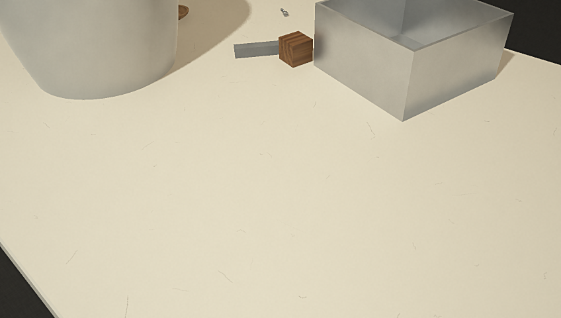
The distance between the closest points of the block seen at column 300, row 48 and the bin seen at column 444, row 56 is 0.009 metres.
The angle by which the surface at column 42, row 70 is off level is 78 deg.
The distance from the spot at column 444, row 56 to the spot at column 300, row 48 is 0.174 metres.
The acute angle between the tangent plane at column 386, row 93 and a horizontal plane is 90 deg.
